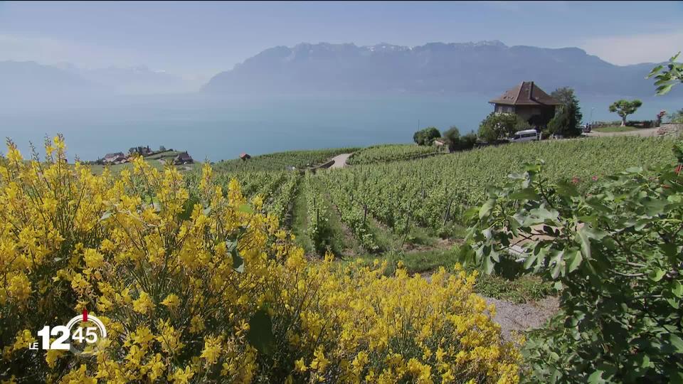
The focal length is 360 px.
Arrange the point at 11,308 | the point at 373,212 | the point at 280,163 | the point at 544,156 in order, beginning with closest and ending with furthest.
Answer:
the point at 11,308, the point at 373,212, the point at 544,156, the point at 280,163

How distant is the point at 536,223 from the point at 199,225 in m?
1.80

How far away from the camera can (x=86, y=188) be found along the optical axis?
267 centimetres

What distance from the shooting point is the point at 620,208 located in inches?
95.2

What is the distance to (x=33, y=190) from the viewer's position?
2.59 meters

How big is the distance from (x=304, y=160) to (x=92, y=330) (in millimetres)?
49327

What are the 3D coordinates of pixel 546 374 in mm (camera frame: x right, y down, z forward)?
(1470, 1311, 2611)

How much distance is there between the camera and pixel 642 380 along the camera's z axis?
7.13ft

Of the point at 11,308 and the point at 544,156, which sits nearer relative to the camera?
the point at 11,308

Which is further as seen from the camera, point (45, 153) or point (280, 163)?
point (280, 163)

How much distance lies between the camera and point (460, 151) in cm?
4441

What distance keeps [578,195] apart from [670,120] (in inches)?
184

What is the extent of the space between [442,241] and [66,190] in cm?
1236

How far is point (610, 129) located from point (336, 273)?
196 feet

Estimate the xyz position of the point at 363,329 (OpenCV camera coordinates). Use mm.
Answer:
(178, 1130, 2982)

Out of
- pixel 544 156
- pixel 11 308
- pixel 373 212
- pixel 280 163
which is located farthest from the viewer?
pixel 280 163

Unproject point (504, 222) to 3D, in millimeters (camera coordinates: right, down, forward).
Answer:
(925, 171, 2059)

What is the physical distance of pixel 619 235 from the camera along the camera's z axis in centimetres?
213

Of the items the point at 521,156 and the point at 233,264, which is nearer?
the point at 233,264

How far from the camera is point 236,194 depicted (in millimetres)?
2391

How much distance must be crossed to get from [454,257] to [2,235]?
1011 centimetres

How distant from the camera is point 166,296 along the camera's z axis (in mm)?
2059

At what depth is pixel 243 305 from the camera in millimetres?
2262
